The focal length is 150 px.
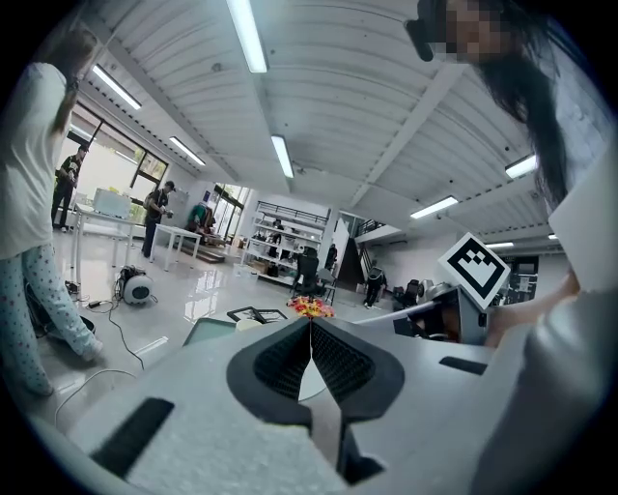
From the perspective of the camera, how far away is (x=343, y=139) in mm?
1981

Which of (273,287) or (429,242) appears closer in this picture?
(273,287)

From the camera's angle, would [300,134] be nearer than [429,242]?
Yes

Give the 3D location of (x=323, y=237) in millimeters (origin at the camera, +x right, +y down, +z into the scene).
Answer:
(361, -273, 4085)

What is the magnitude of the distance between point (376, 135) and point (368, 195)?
187.1 centimetres

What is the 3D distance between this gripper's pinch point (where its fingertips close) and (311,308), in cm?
39.3

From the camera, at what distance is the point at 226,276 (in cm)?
298.3

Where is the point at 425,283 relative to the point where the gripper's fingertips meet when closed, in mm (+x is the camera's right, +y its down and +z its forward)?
(140, -6, 47)

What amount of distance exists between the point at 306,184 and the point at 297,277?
260.4 centimetres

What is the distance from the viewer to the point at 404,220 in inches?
163.13

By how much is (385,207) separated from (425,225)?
158.5 centimetres

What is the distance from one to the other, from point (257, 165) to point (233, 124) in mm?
1385

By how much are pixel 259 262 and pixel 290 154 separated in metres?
2.65

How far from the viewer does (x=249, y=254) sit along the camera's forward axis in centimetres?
380.1

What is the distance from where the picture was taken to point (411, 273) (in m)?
4.52

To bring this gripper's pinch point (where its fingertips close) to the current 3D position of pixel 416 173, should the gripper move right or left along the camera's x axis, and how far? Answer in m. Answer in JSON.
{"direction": "right", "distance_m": 1.889}

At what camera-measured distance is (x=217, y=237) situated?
4.82 m

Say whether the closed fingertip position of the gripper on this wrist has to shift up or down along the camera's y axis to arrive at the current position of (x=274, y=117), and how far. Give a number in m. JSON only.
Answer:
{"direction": "up", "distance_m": 2.060}

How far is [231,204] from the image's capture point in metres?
4.97

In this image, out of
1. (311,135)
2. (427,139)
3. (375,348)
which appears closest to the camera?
(375,348)

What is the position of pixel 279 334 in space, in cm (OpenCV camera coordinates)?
(-1.8, 5.1, 7.7)

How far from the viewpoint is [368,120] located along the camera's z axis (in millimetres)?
1492

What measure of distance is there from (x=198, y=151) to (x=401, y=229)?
6.23 metres

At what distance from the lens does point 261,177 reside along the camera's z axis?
158.01 inches

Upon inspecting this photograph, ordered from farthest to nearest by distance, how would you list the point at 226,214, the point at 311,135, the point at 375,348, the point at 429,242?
the point at 226,214 > the point at 429,242 > the point at 311,135 > the point at 375,348

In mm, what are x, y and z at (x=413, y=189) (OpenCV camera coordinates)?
(2152, -1208, 2554)

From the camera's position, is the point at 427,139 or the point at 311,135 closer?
the point at 427,139
